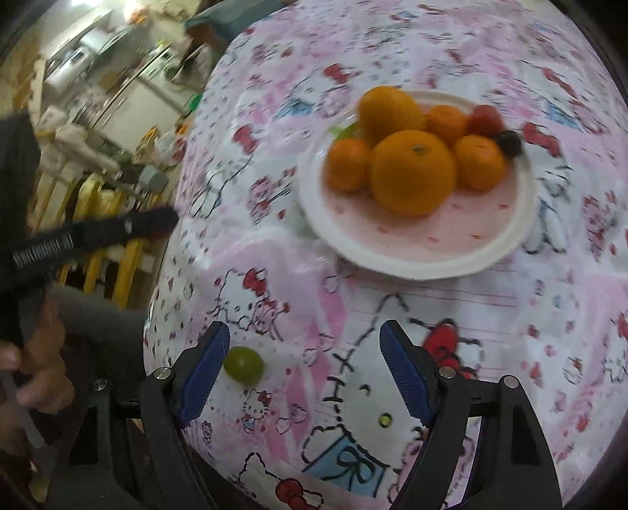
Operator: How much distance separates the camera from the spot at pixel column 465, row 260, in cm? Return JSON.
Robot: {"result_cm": 12.0}
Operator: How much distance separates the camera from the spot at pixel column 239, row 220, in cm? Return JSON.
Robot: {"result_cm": 23.8}
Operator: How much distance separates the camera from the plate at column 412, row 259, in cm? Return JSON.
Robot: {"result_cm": 14.6}
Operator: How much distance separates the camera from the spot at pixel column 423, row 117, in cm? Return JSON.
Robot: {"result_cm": 15.6}
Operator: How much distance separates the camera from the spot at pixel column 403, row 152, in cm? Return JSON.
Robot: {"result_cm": 13.1}
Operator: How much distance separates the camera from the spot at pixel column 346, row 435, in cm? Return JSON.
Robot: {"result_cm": 12.4}
